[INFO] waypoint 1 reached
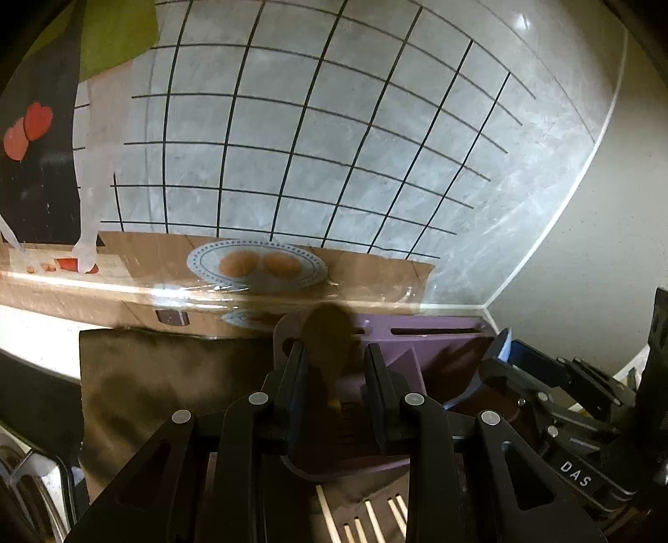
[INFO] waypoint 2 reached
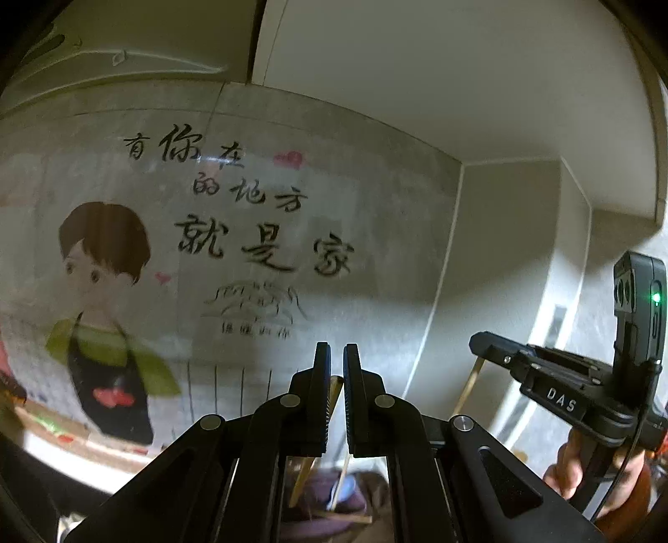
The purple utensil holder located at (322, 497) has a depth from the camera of 13.4 in.
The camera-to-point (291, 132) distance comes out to 11.0 in.
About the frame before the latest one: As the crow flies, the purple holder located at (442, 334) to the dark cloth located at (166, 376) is 9.1 in.
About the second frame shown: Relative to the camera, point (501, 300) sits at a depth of 11.9 in.
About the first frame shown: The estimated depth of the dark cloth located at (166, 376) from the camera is 6.9 in.
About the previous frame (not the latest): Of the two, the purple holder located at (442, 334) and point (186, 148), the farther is the purple holder located at (442, 334).
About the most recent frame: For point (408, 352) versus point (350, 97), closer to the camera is point (350, 97).
